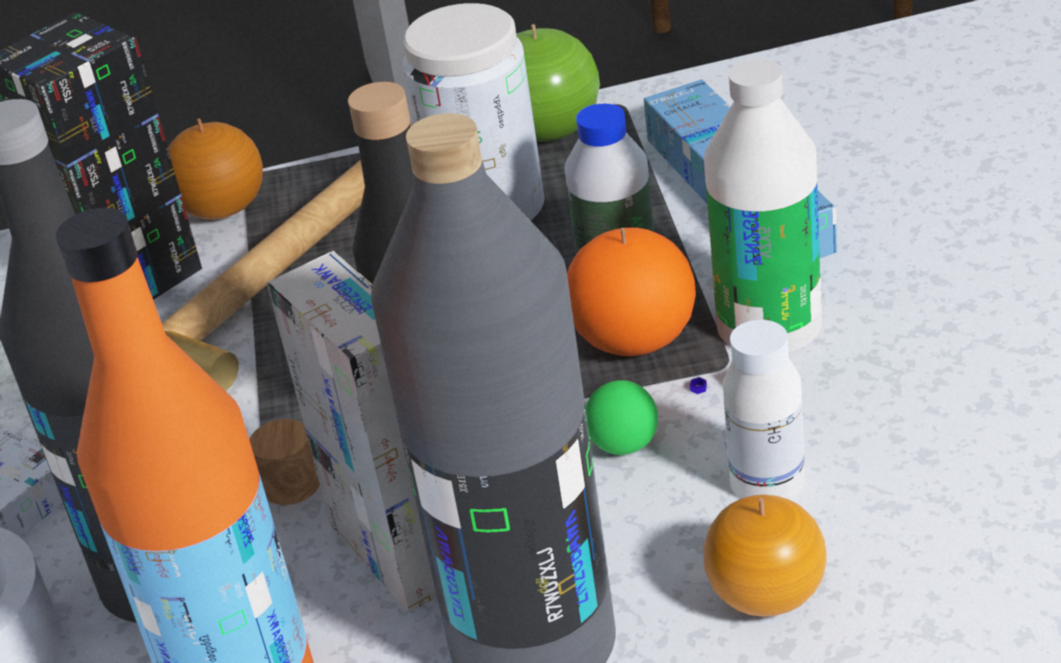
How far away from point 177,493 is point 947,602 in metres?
0.400

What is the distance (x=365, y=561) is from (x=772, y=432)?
9.22 inches

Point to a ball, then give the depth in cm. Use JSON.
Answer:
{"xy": [622, 417], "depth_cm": 102.8}

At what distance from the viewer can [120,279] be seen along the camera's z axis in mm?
760

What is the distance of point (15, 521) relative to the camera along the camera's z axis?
1056 millimetres

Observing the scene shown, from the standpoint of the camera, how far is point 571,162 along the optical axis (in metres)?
1.146

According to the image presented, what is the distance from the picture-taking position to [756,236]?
1.055m

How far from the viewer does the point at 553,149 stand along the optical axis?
52.14 inches

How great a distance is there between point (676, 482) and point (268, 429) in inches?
9.37

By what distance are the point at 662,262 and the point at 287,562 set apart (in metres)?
0.282

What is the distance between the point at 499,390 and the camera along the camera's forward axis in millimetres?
795

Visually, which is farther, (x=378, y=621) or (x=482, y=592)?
(x=378, y=621)

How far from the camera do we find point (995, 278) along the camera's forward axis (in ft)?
3.750

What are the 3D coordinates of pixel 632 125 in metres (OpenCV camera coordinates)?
(0.075, -0.151, 1.337)

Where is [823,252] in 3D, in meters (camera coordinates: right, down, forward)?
(0.190, -0.051, 1.180)

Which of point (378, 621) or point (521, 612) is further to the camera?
point (378, 621)

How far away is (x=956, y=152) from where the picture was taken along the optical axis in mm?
1259

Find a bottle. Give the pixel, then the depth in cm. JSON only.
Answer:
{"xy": [763, 413], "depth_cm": 96.7}

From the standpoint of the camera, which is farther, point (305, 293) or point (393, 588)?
point (393, 588)
